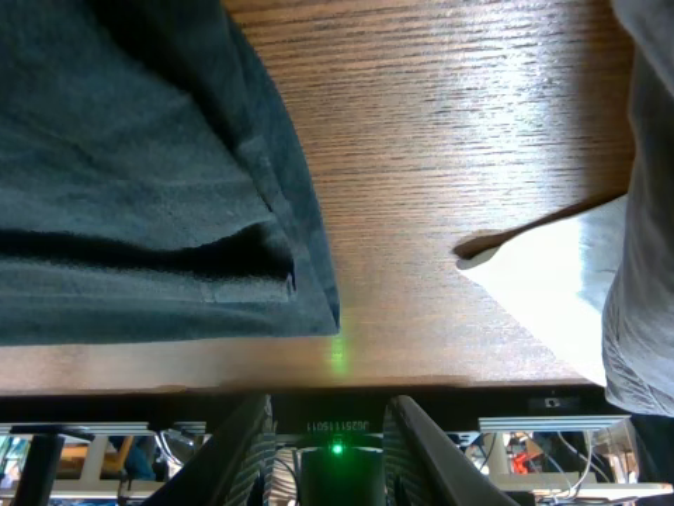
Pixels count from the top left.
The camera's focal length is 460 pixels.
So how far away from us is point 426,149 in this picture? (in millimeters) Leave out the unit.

115

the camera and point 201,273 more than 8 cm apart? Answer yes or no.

Yes

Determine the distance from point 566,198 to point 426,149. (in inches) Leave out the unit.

1.9

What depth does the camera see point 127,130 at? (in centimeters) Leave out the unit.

8.9

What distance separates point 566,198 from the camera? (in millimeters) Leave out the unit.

132

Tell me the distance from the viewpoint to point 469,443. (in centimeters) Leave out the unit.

31.5

